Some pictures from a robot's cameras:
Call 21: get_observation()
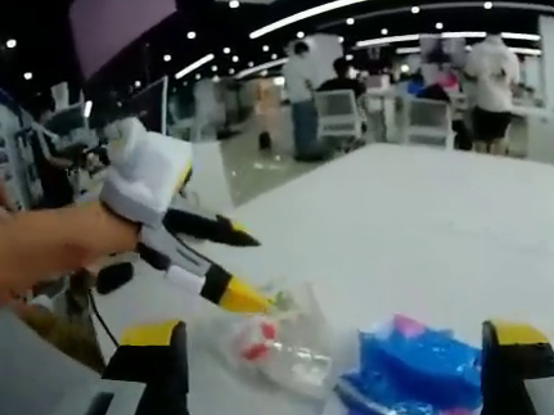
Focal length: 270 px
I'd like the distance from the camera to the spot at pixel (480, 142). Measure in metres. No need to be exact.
approx. 1.9 m
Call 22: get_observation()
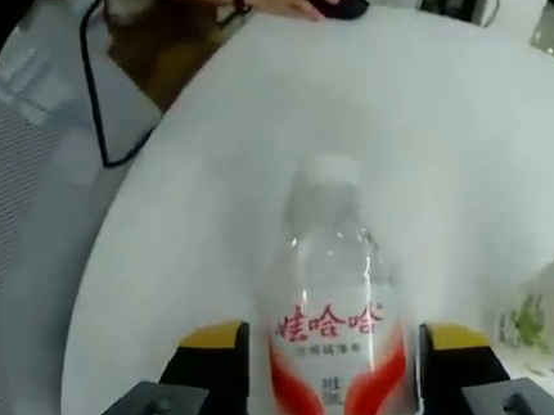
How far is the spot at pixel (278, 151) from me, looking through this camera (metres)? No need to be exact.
approx. 0.2 m
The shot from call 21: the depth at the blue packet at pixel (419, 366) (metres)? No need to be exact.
approx. 0.2 m
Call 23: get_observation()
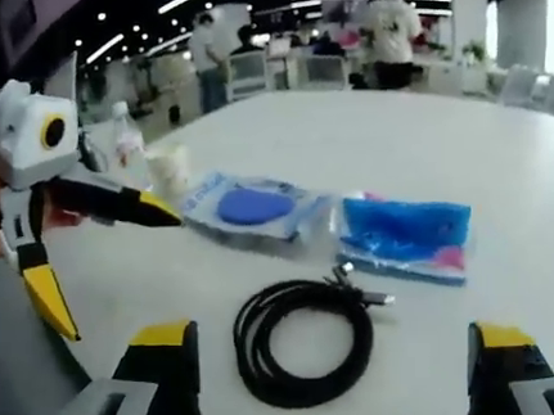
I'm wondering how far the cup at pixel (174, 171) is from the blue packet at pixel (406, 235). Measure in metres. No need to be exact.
approx. 0.4 m
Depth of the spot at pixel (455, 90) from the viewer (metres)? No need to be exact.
approx. 2.3 m
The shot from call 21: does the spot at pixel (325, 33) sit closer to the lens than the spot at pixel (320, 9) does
nope
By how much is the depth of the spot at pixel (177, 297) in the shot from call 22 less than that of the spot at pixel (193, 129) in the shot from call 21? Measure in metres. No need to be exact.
5.1 m
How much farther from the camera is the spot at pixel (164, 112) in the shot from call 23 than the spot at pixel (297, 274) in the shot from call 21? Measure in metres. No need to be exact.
4.2 m
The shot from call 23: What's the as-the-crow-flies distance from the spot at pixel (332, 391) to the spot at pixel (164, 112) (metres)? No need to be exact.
approx. 5.3 m
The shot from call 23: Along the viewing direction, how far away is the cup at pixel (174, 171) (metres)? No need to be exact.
approx. 0.4 m
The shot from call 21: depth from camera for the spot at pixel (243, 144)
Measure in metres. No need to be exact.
approx. 5.5 m
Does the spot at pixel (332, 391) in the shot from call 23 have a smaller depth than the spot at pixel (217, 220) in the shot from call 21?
yep
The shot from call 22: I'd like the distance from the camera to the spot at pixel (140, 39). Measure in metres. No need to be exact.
approx. 0.5 m
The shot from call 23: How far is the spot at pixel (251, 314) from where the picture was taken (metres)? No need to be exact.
approx. 0.2 m
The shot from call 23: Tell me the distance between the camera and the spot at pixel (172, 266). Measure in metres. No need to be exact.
approx. 0.3 m
